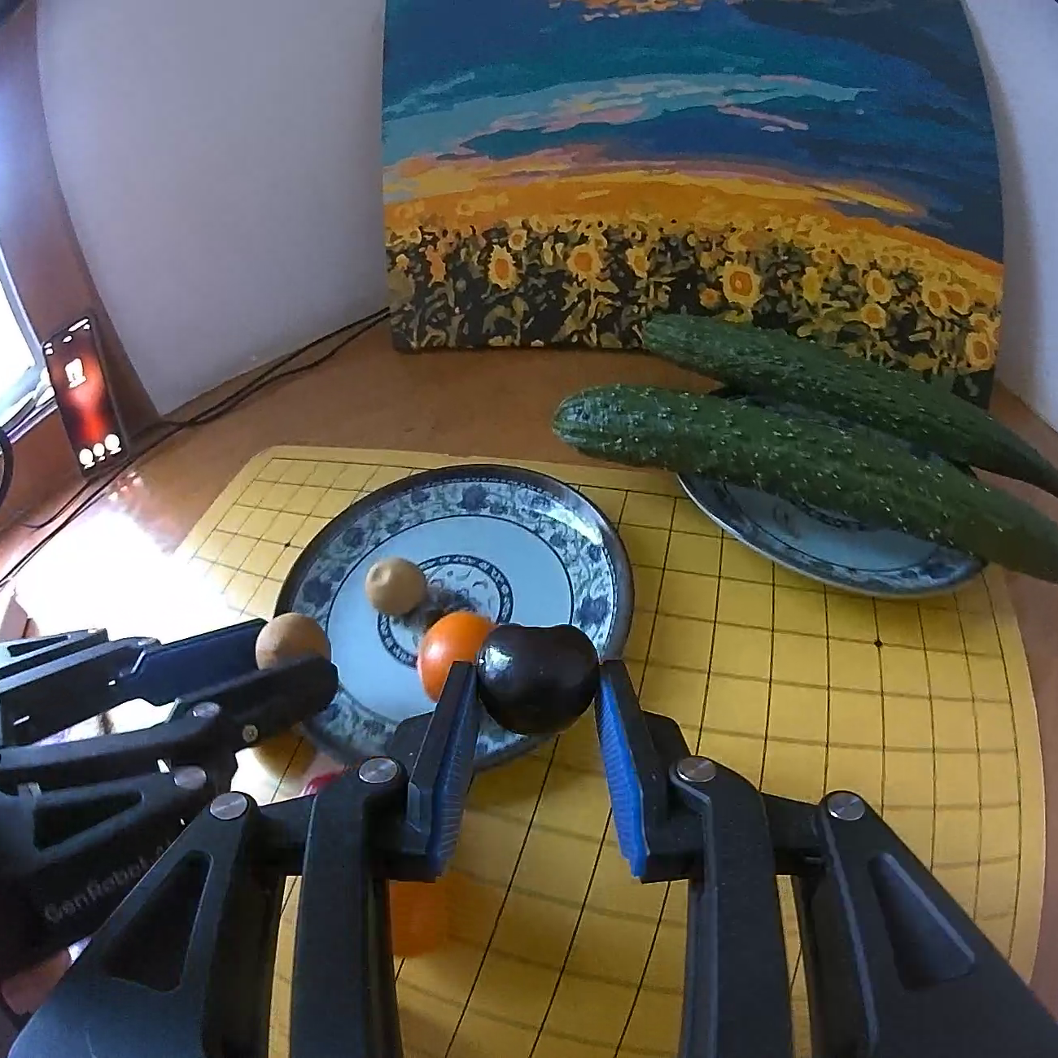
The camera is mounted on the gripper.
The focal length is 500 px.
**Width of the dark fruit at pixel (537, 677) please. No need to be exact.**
1 inch

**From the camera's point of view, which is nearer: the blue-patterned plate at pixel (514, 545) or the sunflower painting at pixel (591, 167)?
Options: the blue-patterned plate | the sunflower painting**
the blue-patterned plate

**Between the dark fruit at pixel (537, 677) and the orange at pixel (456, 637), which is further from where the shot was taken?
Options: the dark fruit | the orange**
the orange

